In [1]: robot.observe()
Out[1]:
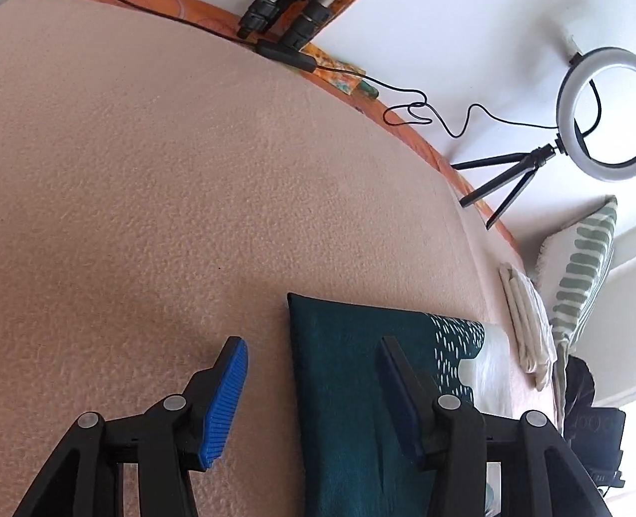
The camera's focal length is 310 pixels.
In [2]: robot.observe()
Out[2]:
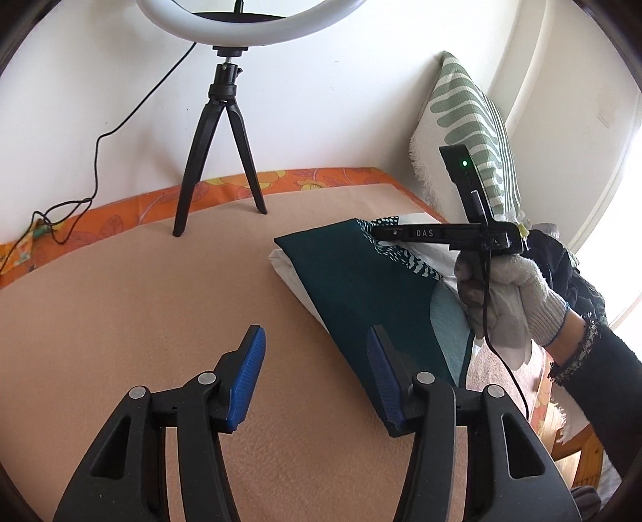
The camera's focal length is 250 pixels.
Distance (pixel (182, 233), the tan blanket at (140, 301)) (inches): 4.2
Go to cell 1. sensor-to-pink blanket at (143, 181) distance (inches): 5.1
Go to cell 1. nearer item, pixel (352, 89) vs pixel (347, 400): pixel (347, 400)
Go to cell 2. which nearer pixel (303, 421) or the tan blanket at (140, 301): pixel (303, 421)
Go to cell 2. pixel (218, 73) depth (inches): 7.5
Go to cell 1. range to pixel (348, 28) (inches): 12.1
